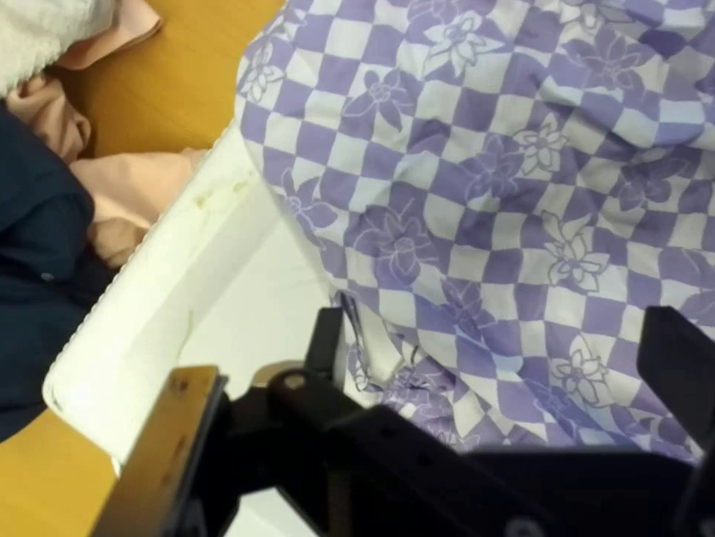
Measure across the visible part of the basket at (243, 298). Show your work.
Physical size ~ 14.1 cm
Opposite edges: (107, 453), (284, 216)
Apparent size = sqrt((284 - 107)**2 + (453 - 216)**2) = 296 px
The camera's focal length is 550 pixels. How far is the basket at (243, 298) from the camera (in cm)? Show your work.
Depth = focal length * physical size / apparent size = 550 * 14.1 / 296 = 26.2 cm
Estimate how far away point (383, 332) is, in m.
0.253
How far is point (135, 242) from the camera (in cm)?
37.8
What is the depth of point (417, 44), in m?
0.224
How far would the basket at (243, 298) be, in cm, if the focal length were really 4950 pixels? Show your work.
Depth = focal length * physical size / apparent size = 4950 * 14.1 / 296 = 235.8 cm
